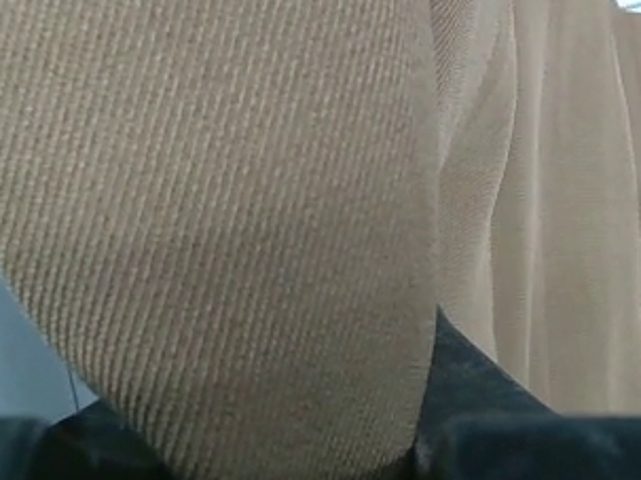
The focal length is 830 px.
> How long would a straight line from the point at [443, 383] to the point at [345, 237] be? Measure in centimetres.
3.0 cm
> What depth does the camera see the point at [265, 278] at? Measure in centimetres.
6.1 cm
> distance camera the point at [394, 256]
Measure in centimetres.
6.5 cm
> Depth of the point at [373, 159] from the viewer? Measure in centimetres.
6.3 cm
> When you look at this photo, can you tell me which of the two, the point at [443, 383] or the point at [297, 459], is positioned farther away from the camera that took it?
the point at [443, 383]
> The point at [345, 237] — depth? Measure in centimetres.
6.2 cm
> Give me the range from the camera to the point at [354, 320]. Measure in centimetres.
6.5 cm
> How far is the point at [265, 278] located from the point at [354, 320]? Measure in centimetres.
0.8 cm
